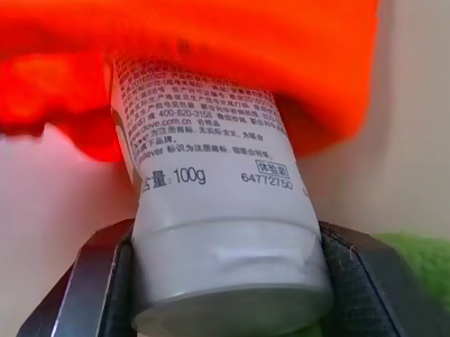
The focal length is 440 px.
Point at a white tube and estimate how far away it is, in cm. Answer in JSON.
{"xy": [226, 231], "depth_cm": 7.8}
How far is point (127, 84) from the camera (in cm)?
10.4
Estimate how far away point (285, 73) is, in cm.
10.7
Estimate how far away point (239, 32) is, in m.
0.103
